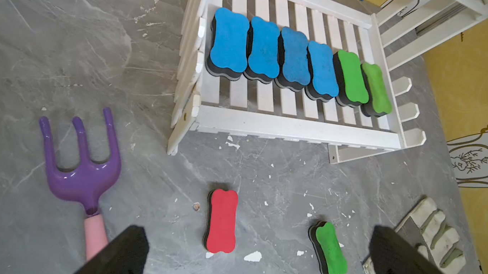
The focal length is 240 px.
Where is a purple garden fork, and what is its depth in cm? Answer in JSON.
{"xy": [80, 186], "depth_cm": 27.2}
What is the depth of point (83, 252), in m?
0.261
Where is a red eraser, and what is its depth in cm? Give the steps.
Pixel: (221, 239)
Edge pixels: (209, 220), (235, 222)
Apparent span = √((235 - 209)² + (222 - 220)²) = 26 px
Actual span ≈ 3.5 cm
Distance from the camera = focal length × actual span / apparent span = 240 × 3.5 / 26 = 32.3 cm
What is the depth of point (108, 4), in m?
0.365
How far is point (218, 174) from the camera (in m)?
0.350
